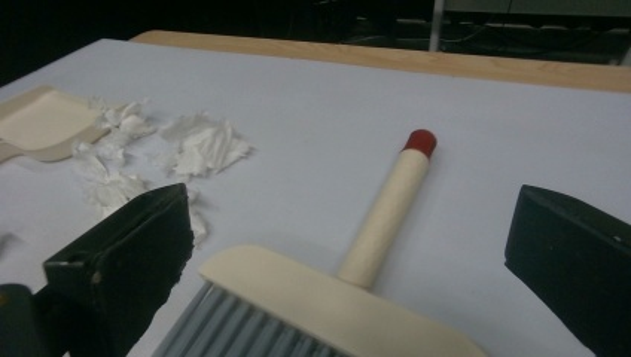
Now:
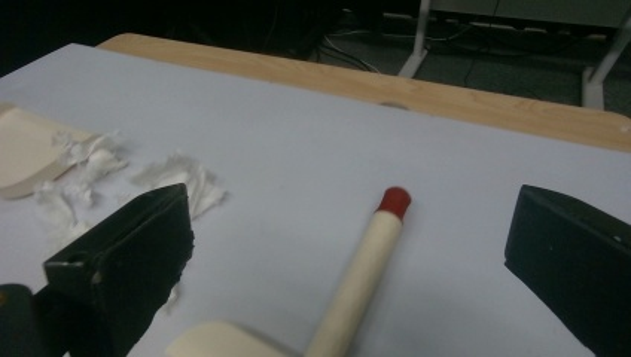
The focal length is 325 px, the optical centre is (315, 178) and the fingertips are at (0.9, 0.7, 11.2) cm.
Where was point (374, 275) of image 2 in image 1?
[403, 202]
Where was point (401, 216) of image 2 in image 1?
[428, 153]
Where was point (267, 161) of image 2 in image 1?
[291, 120]
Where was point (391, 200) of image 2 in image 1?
[417, 141]
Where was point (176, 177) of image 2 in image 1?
[204, 132]
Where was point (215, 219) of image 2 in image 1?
[241, 170]
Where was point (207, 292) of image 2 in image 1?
[236, 230]
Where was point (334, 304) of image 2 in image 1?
[364, 231]
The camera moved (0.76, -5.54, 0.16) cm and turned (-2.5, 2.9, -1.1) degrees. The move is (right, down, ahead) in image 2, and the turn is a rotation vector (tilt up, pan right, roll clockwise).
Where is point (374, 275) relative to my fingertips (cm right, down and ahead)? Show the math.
Same point in image 1: (403, 202)
Lens distortion: small
Corrected for the turn = (403, 202) rotated by (2.5, -2.9, 1.1) degrees = (385, 189)
Disparity in y = 189 - 275 = -86 px
Pixels from centre = 189 - 178 = 11 px
Depth = (focal length × move down - pixels from centre × move ahead) / disparity = (325 × (-5.54) - 11 × 0.16) / (-86) = (-1800.5 - 1.76) / (-86) = -1802.26 / (-86) = 21.0 cm
Right of the camera = (x - centre x) × depth / focal length = (374 - 315) × 21.0 / 325 = 3.8 cm
Down from the camera = (y - centre y) × depth / focal length = (275 - 178) × 21.0 / 325 = 6.3 cm
Offset = (right, down, depth) - fingertips = (3.8, 6.3, 21.0) - (0.9, 0.7, 11.2) = (2.9, 5.6, 9.8) cm
Between the fingers? no
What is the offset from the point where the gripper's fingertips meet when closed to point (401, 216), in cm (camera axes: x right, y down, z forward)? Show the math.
Same point in image 1: (428, 153)
Lens distortion: small
Corrected for the turn = (428, 153) rotated by (2.5, -2.9, 1.1) degrees = (411, 141)
Disparity in y = 141 - 216 = -75 px
Pixels from centre = 141 - 178 = -37 px
Depth = (focal length × move down - pixels from centre × move ahead) / disparity = (325 × (-5.54) - (-37) × 0.16) / (-75) = (-1800.5 - (-5.92)) / (-75) = -1794.58 / (-75) = 23.9 cm
Right of the camera = (x - centre x) × depth / focal length = (401 - 315) × 23.9 / 325 = 6.3 cm
Down from the camera = (y - centre y) × depth / focal length = (216 - 178) × 23.9 / 325 = 2.8 cm
Offset = (right, down, depth) - fingertips = (6.3, 2.8, 23.9) - (0.9, 0.7, 11.2) = (5.4, 2.1, 12.7) cm
Between the fingers? no
